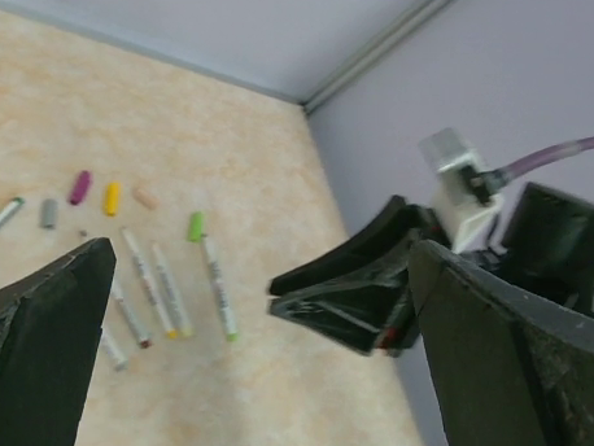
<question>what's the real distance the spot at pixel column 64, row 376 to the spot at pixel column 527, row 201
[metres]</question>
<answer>0.345 metres</answer>
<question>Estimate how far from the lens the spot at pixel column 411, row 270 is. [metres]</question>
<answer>0.151 metres</answer>
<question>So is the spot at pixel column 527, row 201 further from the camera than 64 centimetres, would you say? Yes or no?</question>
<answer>No</answer>
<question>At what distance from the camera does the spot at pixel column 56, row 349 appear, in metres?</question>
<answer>0.108 metres</answer>
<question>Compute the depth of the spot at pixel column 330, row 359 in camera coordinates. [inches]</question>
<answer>27.1 inches</answer>
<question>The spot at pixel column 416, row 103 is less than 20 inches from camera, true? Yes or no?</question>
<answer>No</answer>
